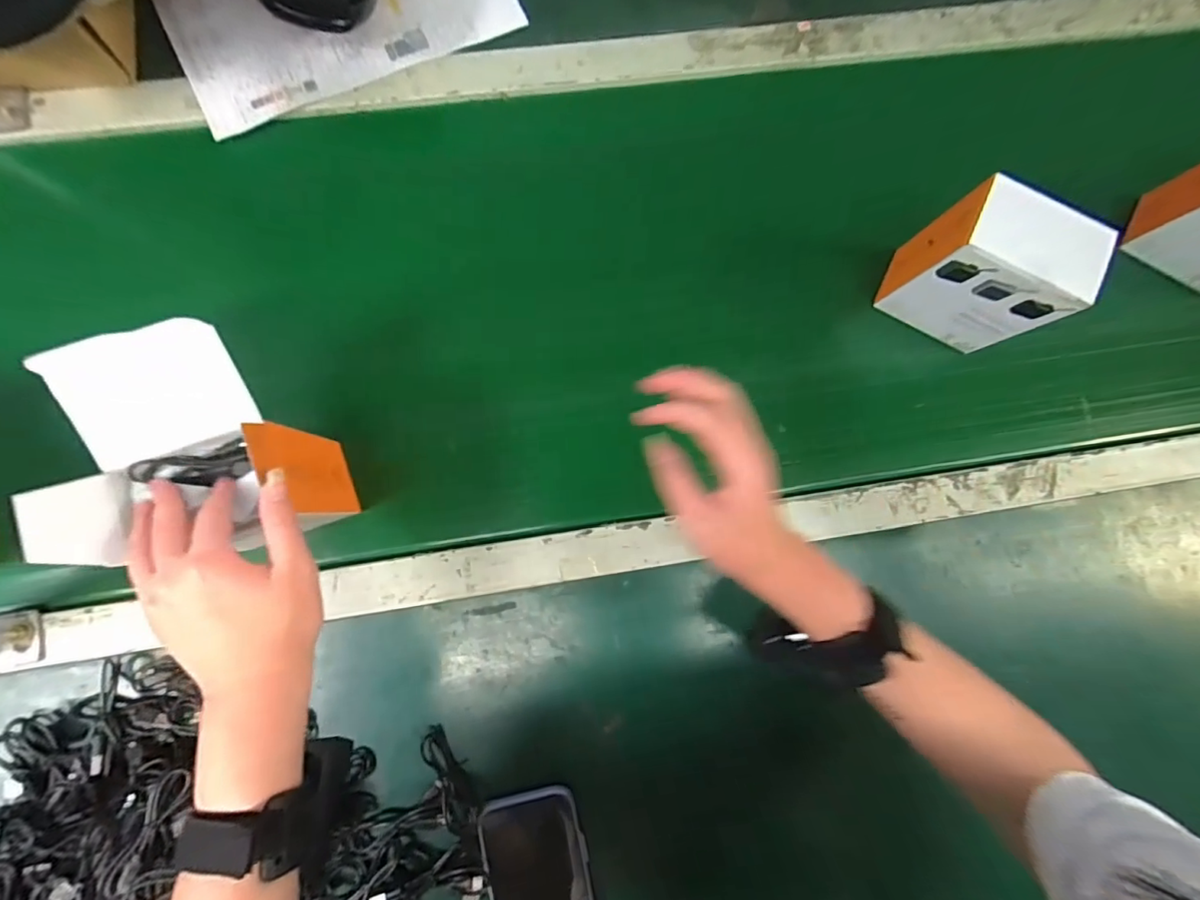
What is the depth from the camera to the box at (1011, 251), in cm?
39.7
